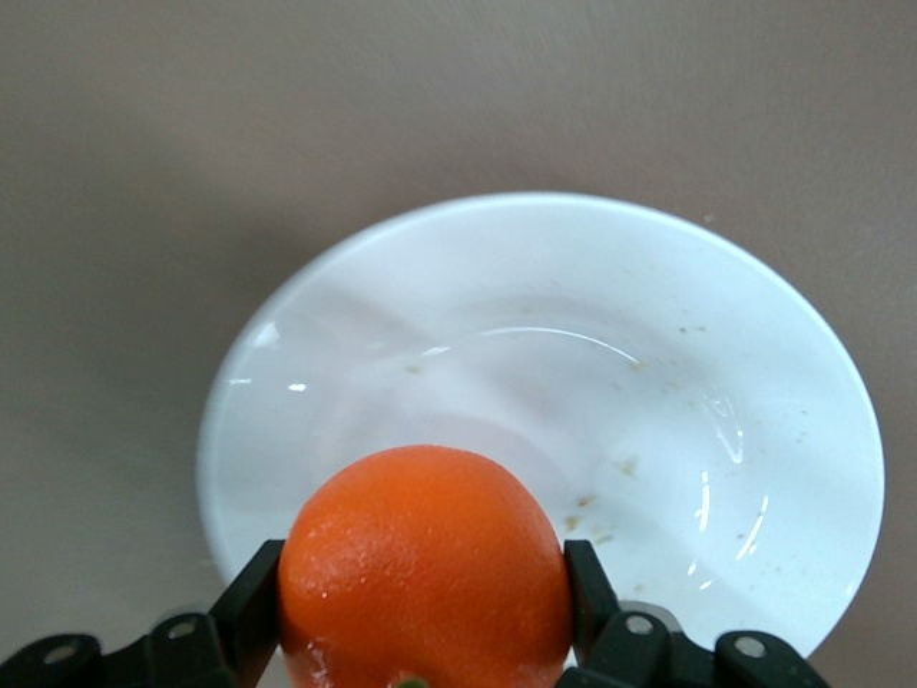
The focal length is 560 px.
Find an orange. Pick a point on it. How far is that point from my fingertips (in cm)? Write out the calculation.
Where the fingertips would meet: at (428, 560), depth ≈ 16.4 cm
Orange: at (424, 572), depth ≈ 12.1 cm
Forward = object depth − fingertip depth = 12.1 − 16.4 = -4.3 cm
Right of the fingertips ≈ 0.2 cm
Down from the fingertips ≈ -1.4 cm
Straight-line distance = √(forward² + right² + down²) = √((-4.3)² + 0.2² + (-1.4)²) = 4.5 cm
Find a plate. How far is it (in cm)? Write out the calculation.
Pixel: (591, 343)
Edges: (225, 362), (881, 454)
Apparent size = √((881 − 225)² + (454 − 362)²) = 662 px
Real size ≈ 22.2 cm
Distance from the camera = focal length × real size ÷ apparent size = 560 × 22.2 ÷ 662 = 18.8 cm
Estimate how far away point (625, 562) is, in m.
0.22
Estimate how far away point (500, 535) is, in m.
0.13
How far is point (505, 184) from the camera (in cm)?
18.0
